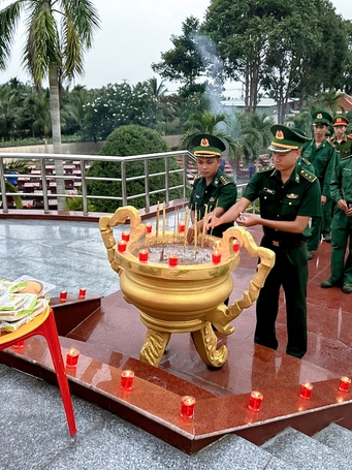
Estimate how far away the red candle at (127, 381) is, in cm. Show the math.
Opposite edges: (128, 369), (125, 391)
True size: about 9.3 cm
Apparent size = sqrt((128 - 125)^2 + (391 - 369)^2) = 22 px
Focal length: about 450 px
Distance from the camera = focal length * true size / apparent size = 450 * 9.3 / 22 = 190.2 cm
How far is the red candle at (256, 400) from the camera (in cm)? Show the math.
Opposite edges: (258, 391), (252, 411)
True size: about 9.0 cm
Apparent size = sqrt((258 - 252)^2 + (411 - 391)^2) = 21 px
Distance from the camera = focal length * true size / apparent size = 450 * 9.0 / 21 = 192.9 cm
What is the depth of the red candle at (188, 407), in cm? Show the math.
Opposite edges: (189, 395), (186, 419)
True size: about 9.4 cm
Apparent size = sqrt((189 - 186)^2 + (419 - 395)^2) = 24 px
Distance from the camera = focal length * true size / apparent size = 450 * 9.4 / 24 = 176.2 cm
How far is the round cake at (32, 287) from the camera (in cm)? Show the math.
Opposite edges: (18, 289), (42, 291)
True size: about 9.2 cm
Apparent size = sqrt((42 - 18)^2 + (291 - 289)^2) = 24 px
Distance from the camera = focal length * true size / apparent size = 450 * 9.2 / 24 = 172.5 cm
